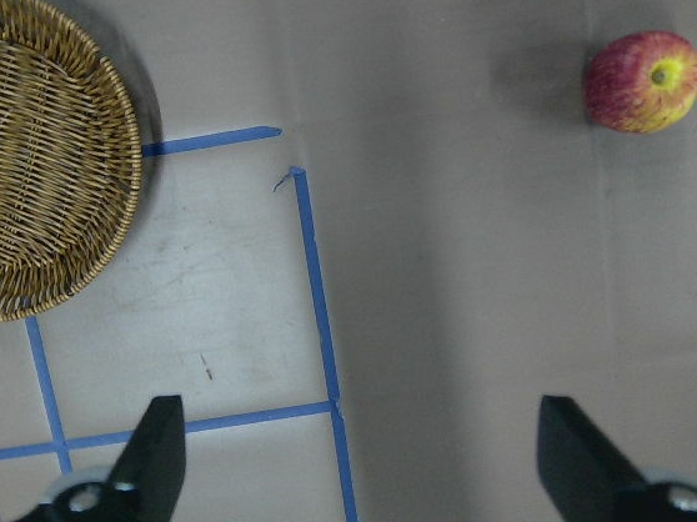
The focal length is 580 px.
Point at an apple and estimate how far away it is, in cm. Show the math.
Position in the image: (640, 85)
Endpoints: (640, 33), (640, 132)
Size in the image = 132 − 33 = 99 px
True size ≈ 6.8 cm
Distance from the camera = focal length × true size / size in the image = 580 × 6.8 / 99 = 39.8 cm
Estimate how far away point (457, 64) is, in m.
0.450
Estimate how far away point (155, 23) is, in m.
0.444
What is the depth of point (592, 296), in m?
0.480
